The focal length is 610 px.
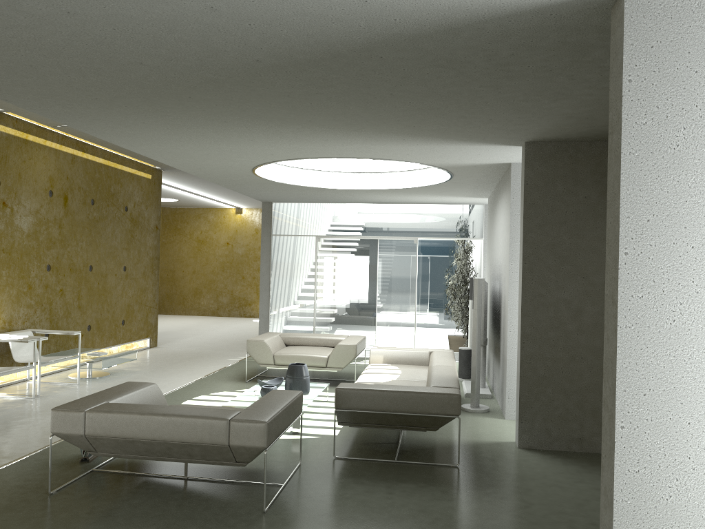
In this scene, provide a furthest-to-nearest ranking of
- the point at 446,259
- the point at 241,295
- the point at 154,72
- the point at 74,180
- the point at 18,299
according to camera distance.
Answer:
the point at 241,295, the point at 446,259, the point at 74,180, the point at 18,299, the point at 154,72

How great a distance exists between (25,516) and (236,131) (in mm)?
3263

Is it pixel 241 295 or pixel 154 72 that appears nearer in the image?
pixel 154 72

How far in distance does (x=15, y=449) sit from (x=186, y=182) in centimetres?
868

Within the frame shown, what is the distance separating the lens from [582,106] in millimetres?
4217

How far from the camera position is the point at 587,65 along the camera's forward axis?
3.40 metres

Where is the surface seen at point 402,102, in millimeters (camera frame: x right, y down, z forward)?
(347, -1122, 4242)

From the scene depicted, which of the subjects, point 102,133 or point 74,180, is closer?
point 102,133

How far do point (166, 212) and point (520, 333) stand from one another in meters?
15.3

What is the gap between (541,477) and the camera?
4.61 m

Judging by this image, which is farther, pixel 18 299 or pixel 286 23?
pixel 18 299

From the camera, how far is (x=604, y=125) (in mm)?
4721

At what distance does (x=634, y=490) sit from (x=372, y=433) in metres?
3.48

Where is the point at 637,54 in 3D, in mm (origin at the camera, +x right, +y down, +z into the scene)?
(1151, -851, 2469)

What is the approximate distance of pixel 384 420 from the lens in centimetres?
500

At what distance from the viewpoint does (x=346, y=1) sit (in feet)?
8.73

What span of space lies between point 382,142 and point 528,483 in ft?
10.2

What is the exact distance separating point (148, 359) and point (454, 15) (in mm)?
8465

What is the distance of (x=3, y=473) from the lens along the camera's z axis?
4407 millimetres

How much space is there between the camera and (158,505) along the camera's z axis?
3.89m

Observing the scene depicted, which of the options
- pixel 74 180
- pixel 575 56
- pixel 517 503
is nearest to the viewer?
pixel 575 56

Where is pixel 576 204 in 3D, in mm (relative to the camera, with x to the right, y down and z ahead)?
(1957, -526, 5331)

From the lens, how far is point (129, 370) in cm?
876
